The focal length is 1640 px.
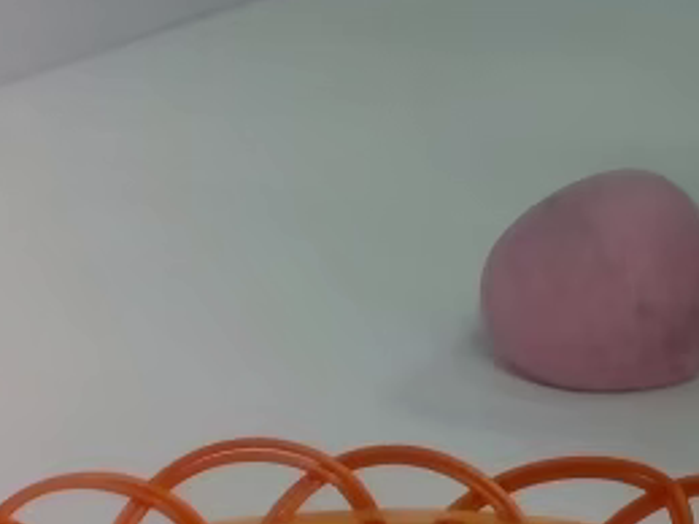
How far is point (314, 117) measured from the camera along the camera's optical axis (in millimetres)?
624

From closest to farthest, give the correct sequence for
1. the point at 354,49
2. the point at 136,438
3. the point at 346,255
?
1. the point at 136,438
2. the point at 346,255
3. the point at 354,49

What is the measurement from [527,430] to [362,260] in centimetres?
11.4

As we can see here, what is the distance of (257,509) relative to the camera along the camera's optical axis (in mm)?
366

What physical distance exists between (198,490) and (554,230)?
107mm

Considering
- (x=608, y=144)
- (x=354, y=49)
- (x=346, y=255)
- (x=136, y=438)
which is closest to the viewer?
(x=136, y=438)

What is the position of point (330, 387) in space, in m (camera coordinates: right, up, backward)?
(-0.005, -0.032, -0.421)

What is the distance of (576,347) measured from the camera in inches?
15.77

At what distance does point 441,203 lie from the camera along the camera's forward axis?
1.765 feet

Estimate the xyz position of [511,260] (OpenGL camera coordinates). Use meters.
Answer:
(0.040, 0.000, -0.411)

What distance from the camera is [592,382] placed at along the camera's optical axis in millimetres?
407

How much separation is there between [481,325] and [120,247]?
4.83 inches

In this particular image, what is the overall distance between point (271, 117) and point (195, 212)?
0.10 meters

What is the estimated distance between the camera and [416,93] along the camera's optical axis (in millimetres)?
652

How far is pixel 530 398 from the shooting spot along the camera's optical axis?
1.354 feet

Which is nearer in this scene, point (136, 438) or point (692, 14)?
point (136, 438)

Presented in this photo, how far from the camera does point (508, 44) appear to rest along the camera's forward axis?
2.357 feet

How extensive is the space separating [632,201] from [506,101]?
0.804ft

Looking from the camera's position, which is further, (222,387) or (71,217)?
(71,217)

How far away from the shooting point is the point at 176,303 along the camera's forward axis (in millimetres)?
470

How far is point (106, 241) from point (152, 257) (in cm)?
2.0

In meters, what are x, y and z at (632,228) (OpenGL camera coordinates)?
(0.069, 0.008, -0.397)
